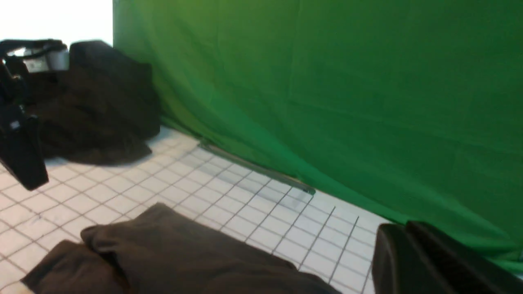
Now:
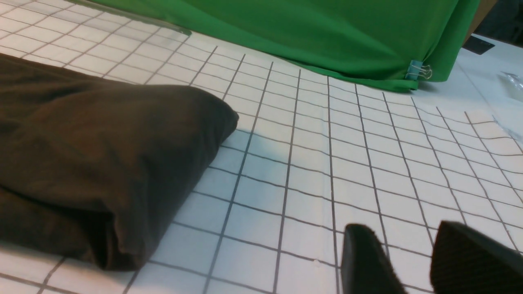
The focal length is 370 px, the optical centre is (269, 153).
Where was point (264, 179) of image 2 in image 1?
out of view
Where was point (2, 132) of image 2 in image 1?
out of view
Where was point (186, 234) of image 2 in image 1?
out of view
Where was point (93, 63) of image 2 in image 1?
[241, 225]
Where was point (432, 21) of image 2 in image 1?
out of view
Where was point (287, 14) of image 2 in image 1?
[399, 189]
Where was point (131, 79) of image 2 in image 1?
[265, 243]
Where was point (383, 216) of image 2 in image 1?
out of view
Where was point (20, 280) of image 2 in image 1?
out of view
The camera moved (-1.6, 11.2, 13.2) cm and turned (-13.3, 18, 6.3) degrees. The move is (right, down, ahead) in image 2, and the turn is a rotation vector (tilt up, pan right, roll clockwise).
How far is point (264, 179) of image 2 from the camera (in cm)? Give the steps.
In image 1: out of view, so can't triangulate
Depth ≈ 37.8 cm
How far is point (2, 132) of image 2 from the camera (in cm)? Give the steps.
In image 1: out of view, so can't triangulate
Depth ≈ 26.2 cm
